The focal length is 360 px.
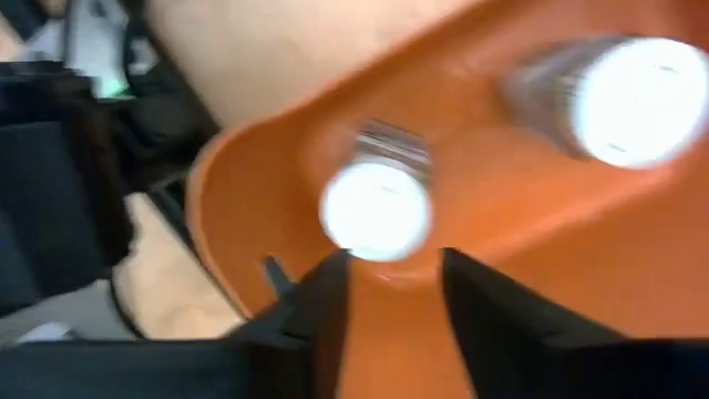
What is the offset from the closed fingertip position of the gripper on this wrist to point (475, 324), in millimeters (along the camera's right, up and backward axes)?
(16, -8, 31)

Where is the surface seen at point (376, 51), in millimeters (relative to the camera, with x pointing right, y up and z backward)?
(12, 100, -237)

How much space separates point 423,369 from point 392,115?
166 mm

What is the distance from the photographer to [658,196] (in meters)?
0.23

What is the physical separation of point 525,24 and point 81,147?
0.24m

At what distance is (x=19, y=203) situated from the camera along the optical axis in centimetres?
11.5

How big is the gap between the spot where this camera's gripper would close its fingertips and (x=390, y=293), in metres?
0.18

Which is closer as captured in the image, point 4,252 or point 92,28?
point 4,252

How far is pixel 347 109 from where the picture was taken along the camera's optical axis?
0.25 meters

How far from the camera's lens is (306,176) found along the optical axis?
10.20 inches

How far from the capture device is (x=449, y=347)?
0.736 feet

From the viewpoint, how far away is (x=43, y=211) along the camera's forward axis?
12.2 centimetres

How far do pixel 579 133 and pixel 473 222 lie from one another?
142 mm

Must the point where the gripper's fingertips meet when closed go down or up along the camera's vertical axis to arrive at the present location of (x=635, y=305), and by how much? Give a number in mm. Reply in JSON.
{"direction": "down", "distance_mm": 34}

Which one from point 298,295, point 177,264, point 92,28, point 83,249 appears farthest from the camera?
point 177,264

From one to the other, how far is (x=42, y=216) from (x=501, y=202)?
26.4 cm

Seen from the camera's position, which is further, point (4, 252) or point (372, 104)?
point (372, 104)

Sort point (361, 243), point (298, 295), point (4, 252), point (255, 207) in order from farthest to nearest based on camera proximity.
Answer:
1. point (255, 207)
2. point (361, 243)
3. point (4, 252)
4. point (298, 295)

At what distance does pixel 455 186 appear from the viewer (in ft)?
0.88

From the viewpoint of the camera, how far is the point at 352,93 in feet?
0.78

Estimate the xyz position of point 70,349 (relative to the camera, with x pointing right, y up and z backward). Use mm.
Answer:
(-28, -14, -35)

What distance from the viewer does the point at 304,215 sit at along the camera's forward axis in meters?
0.25

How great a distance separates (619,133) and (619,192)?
0.14m

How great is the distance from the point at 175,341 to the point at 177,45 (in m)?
0.27

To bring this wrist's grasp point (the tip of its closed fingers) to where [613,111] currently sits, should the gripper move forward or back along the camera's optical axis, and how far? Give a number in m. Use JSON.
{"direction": "forward", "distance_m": 0.030}

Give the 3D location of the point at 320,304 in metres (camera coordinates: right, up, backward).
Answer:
(-0.007, -0.019, -0.069)

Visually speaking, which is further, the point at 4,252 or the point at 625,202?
the point at 625,202
